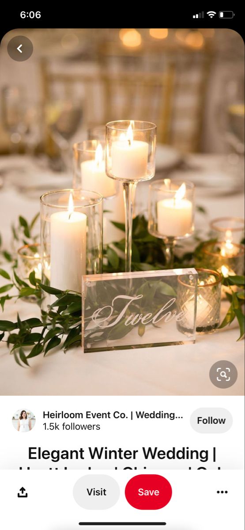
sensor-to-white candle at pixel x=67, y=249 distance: 1.138 m.
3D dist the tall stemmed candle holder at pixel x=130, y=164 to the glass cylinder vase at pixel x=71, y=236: 0.137 m.
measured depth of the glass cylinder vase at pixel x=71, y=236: 1.133 m.
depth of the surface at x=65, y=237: 1.133 m.
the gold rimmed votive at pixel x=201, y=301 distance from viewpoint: 1.148 m.
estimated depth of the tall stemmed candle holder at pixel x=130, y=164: 1.151 m.
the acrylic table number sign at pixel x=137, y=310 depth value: 1.118 m.
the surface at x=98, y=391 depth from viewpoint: 1.042 m.
